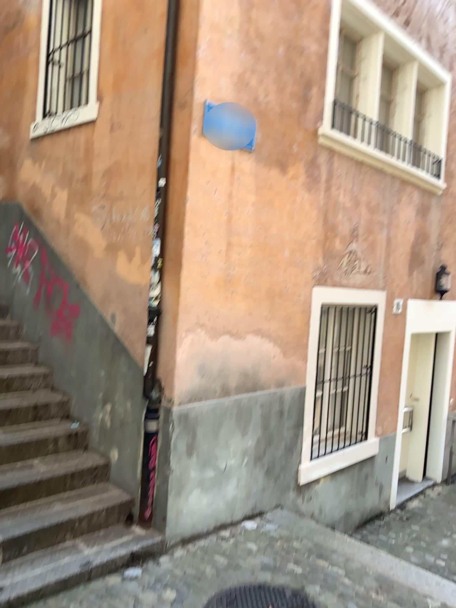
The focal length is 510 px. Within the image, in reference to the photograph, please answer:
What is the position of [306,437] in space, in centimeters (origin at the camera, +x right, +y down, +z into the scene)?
(69, 120, 450)

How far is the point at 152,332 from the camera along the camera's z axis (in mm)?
3613

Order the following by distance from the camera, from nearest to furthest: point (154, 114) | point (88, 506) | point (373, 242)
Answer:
1. point (88, 506)
2. point (154, 114)
3. point (373, 242)

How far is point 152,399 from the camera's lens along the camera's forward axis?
136 inches

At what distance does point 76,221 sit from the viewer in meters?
4.19

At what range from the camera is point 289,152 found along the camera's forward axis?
403cm

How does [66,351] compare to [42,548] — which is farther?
[66,351]

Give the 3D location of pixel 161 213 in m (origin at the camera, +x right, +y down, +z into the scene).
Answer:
(-0.46, -0.61, 3.46)

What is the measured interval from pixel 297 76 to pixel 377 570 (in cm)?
367

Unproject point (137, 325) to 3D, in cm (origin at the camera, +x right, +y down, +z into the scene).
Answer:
(-65, 16, 360)

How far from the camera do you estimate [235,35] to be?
352 cm

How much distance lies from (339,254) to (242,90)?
5.84ft

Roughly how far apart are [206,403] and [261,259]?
117cm

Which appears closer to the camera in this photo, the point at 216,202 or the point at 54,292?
the point at 216,202

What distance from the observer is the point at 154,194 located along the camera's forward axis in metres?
3.53

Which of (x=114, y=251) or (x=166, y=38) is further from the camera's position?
(x=114, y=251)

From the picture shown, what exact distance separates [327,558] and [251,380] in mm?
1342

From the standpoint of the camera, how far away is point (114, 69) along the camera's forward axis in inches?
153

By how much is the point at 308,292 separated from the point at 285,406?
3.25 ft

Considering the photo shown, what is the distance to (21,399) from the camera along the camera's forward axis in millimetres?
3869

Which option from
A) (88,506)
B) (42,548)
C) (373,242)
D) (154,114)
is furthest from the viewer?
(373,242)

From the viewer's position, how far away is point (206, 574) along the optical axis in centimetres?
310

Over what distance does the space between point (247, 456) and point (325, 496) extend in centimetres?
140
